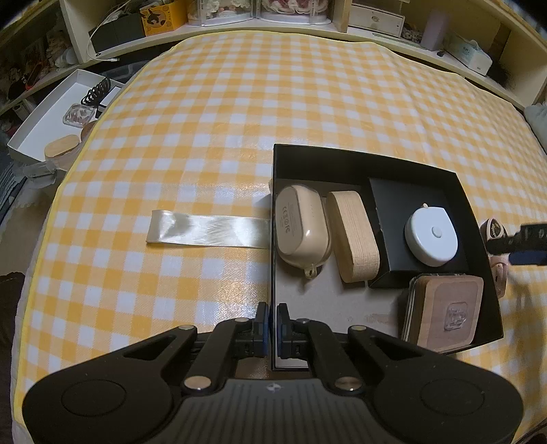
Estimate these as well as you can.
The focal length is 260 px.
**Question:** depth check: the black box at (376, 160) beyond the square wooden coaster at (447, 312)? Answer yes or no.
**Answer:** yes

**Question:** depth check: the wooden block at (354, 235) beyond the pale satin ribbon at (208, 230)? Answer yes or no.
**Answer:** no

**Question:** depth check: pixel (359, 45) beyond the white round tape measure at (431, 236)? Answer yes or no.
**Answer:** yes

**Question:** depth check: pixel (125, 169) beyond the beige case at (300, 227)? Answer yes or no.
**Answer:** yes

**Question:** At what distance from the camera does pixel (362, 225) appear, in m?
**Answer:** about 0.206 m

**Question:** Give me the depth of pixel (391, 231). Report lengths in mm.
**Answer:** about 202 mm

